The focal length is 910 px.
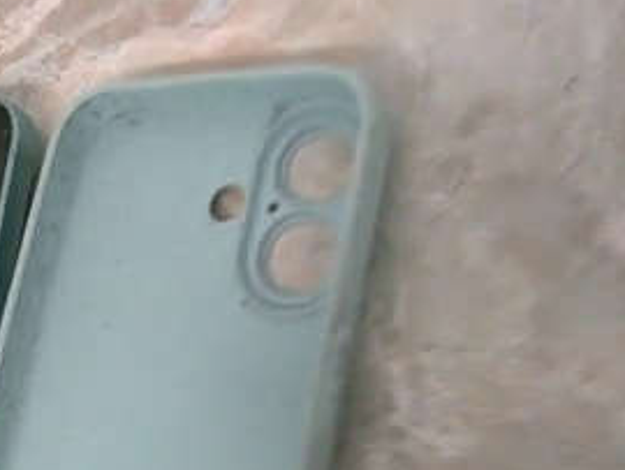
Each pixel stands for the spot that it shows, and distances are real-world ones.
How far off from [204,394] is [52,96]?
8.9 centimetres

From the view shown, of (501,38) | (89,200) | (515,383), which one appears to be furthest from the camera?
(89,200)

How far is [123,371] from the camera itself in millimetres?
174

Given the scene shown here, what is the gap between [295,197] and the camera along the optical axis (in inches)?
6.75

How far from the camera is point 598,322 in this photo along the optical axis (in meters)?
0.145

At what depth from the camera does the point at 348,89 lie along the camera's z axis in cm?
16.9

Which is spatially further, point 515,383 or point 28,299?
point 28,299

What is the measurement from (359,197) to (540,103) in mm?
34

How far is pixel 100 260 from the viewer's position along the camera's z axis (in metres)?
0.186

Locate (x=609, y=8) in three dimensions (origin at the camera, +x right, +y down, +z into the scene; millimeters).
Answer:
(48, -37, 164)

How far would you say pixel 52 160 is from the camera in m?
0.194

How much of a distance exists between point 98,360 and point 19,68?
3.31 inches

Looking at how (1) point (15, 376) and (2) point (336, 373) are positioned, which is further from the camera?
(1) point (15, 376)

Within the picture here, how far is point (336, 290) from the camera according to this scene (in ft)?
0.511

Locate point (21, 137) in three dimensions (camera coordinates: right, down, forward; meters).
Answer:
(-0.065, -0.022, 0.199)

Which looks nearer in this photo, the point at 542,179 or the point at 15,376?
the point at 542,179

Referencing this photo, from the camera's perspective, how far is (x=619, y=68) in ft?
0.524

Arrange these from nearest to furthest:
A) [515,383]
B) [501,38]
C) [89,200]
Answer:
[515,383]
[501,38]
[89,200]

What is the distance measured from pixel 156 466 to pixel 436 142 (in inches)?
3.05

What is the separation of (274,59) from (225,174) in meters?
0.027

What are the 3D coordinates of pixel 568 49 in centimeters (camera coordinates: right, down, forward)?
(4.2, -3.0, 16.4)

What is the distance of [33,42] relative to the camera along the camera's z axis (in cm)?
22.2

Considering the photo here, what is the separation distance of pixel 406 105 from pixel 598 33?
0.109ft
